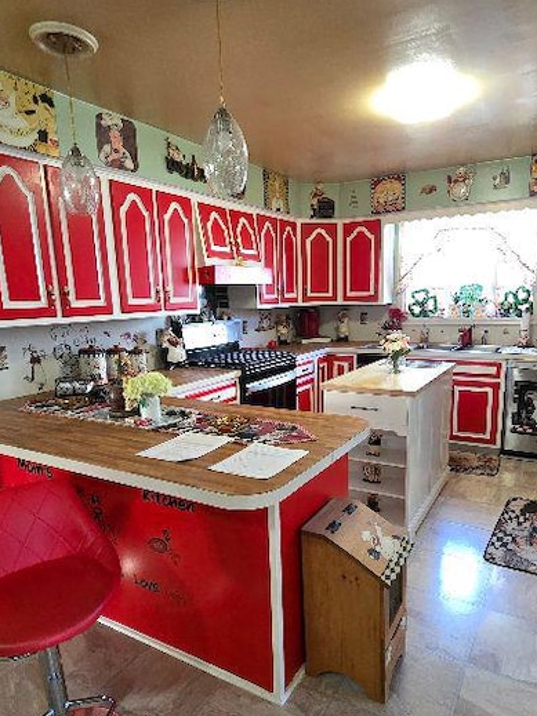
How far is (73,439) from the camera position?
1.89 m

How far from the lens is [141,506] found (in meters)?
1.84

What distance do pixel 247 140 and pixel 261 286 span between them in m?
1.27

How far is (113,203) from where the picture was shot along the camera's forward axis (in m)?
2.99

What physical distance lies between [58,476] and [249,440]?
938 mm

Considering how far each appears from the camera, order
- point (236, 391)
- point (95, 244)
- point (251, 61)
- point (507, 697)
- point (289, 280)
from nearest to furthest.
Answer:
point (507, 697)
point (251, 61)
point (95, 244)
point (236, 391)
point (289, 280)

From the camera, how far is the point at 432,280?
4924 millimetres

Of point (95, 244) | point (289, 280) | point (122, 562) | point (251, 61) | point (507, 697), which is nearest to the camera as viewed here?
point (507, 697)

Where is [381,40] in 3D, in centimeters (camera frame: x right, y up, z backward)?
(51, 139, -218)

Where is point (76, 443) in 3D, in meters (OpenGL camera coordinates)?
(-0.74, -0.34, -1.83)

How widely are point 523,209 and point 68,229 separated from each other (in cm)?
380

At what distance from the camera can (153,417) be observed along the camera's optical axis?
2.09m

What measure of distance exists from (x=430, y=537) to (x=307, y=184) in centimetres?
383

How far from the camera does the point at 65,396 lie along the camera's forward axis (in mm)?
2740

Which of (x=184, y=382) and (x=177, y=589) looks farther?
(x=184, y=382)

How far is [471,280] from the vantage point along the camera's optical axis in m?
4.71

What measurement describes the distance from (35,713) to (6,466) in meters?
1.10

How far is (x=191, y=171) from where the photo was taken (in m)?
3.64

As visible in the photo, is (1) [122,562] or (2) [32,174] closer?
(1) [122,562]

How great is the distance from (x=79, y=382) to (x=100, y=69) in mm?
1639

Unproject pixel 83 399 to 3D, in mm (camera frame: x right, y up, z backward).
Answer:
(-1022, -244, -2631)

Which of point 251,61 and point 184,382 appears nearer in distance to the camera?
point 251,61

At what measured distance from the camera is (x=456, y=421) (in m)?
4.21
